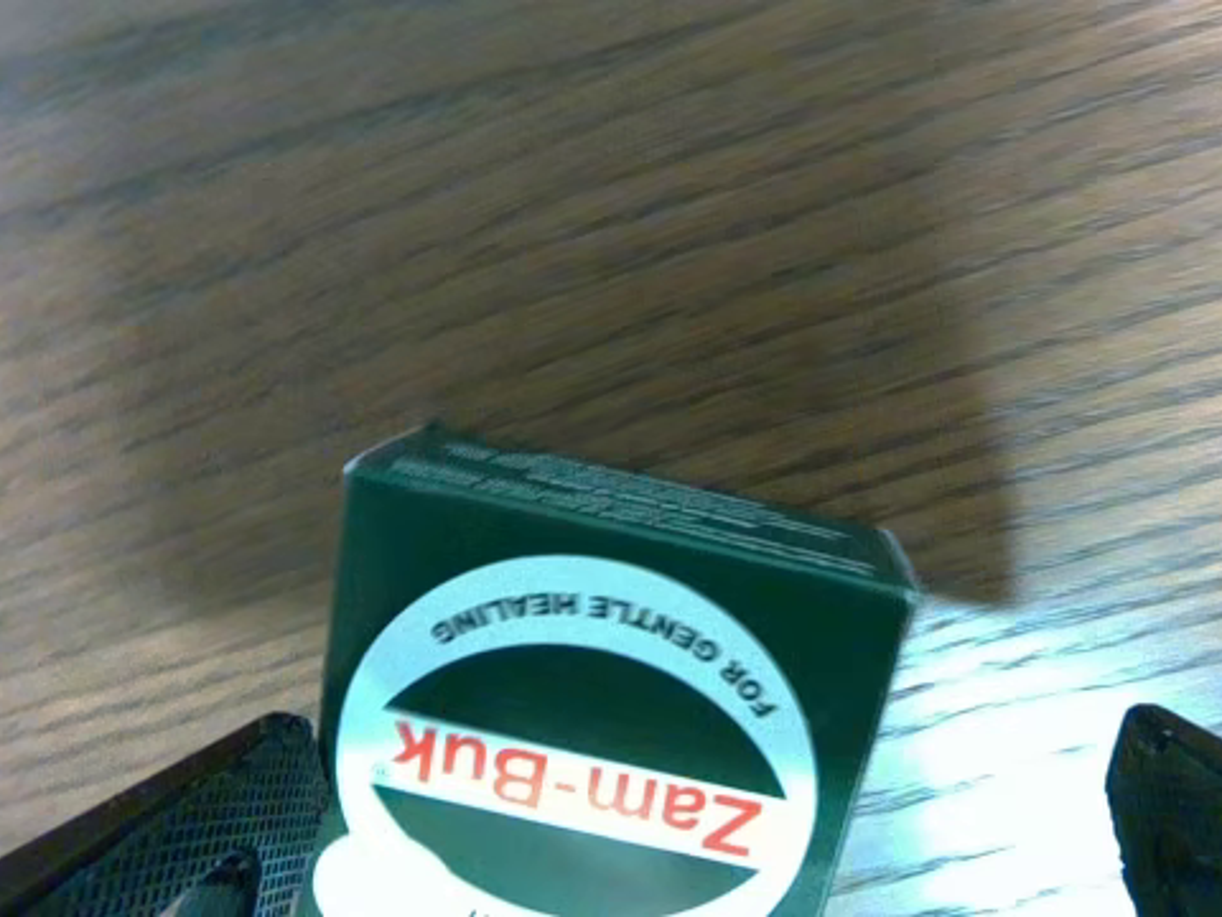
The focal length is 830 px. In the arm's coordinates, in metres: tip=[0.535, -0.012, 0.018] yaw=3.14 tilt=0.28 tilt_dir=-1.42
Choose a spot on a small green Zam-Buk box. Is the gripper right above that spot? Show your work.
Small green Zam-Buk box: at (614, 640)
Going straight down, the gripper lands at: (688, 753)
Gap right in the image ~ -0.007 m
Gap up in the image ~ 0.015 m
Image right, in the arm's axes = (cos(yaw), sin(yaw)) = (cos(3.14), sin(3.14)) = (-1.000, 0.002)
Image up, in the arm's axes = (-sin(yaw), cos(yaw)) = (-0.002, -1.000)
Move = gap right * image right + gap up * image up = -0.007 * (-1.000, 0.002) + 0.015 * (-0.002, -1.000) = (0.007, -0.015) m
New position = tip + move = (0.535, -0.012) + (0.007, -0.015) = (0.542, -0.027) m
Length of the move = sqrt(0.007**2 + (-0.015)**2) = 0.017 m
Lined up (within 0.02 m)? 0.017 < 0.02, so yes
